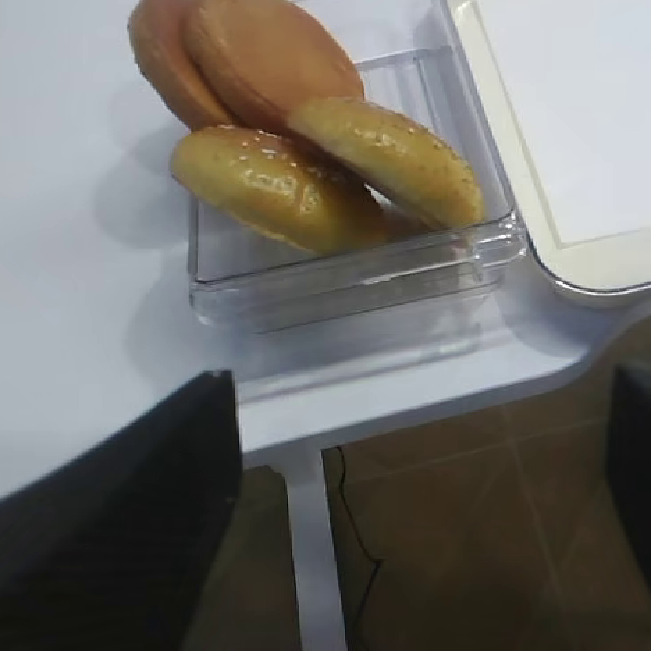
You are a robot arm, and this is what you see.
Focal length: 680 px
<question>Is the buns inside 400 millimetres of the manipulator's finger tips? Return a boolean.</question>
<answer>True</answer>
